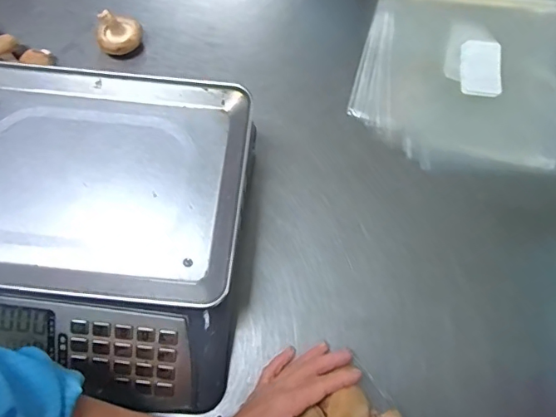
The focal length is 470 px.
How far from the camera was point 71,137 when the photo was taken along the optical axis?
0.494 meters

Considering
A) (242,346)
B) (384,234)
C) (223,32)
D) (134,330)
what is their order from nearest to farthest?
1. (134,330)
2. (242,346)
3. (384,234)
4. (223,32)

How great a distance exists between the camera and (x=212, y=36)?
26.47 inches

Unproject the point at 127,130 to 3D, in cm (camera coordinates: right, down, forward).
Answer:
(-16.3, -8.4, 50.0)

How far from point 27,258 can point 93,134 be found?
14.3cm

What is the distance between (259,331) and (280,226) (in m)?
0.125

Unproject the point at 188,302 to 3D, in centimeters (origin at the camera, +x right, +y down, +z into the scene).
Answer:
(-8.1, 8.5, 43.0)

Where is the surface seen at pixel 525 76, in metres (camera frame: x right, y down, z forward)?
(0.345, -0.185, 0.660)

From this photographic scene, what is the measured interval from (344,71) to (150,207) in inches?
13.61

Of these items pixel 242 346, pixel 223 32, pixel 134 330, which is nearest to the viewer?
pixel 134 330

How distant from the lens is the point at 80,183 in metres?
0.481

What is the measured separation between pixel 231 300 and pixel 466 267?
0.940 feet

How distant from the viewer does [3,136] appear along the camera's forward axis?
1.596 feet

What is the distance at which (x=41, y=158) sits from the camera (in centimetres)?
48.4

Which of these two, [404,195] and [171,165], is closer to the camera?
[171,165]

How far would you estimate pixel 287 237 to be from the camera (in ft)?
1.898

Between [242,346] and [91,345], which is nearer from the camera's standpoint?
[91,345]

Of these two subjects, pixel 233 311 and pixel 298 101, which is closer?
pixel 233 311

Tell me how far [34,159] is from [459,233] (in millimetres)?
501

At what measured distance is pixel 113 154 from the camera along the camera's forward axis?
1.612 feet

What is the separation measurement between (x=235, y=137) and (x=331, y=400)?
0.904 ft

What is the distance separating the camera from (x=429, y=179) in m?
0.618

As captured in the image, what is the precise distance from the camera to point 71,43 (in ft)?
2.149
